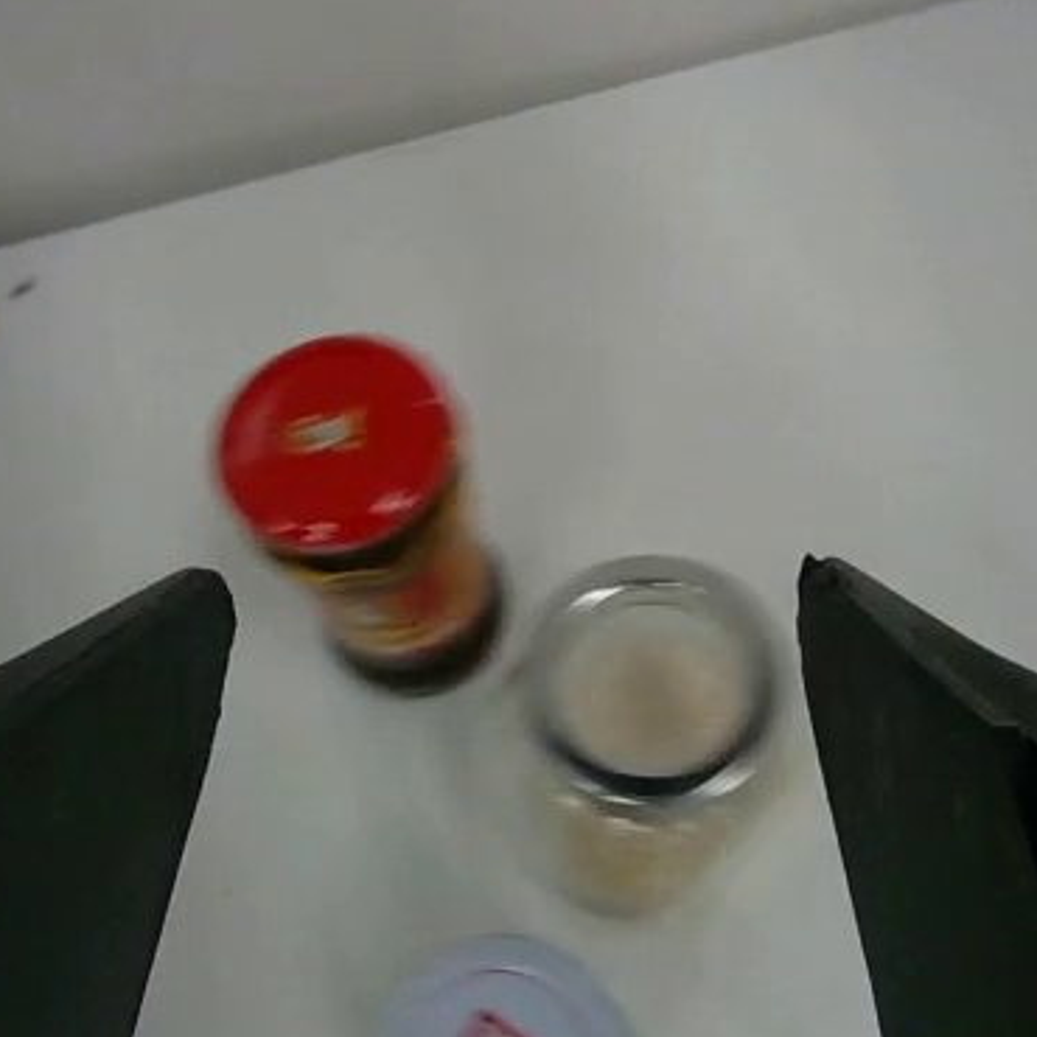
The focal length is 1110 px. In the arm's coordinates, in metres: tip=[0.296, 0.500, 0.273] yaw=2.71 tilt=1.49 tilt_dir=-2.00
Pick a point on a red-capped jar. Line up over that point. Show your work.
Red-capped jar: pixel (337, 444)
Spot straight below the gripper: (588, 948)
Offset right in the image ≈ -0.058 m
Offset up in the image ≈ 0.099 m
Image right, in the arm's axes = (cos(yaw), sin(yaw)) = (cos(2.71), sin(2.71)) = (-0.908, 0.418)
Image up, in the arm's axes = (-sin(yaw), cos(yaw)) = (-0.418, -0.908)
Move = offset right × image right + offset up × image up = -0.058 × (-0.908, 0.418) + 0.099 × (-0.418, -0.908) = (0.011, -0.114) m
New position = tip + move = (0.296, 0.500) + (0.011, -0.114) = (0.307, 0.386) m
Length of the move = √(0.011² + (-0.114)²) = 0.115 m
Lined up already (within 0.02 m)? 0.115 ≥ 0.02, so no
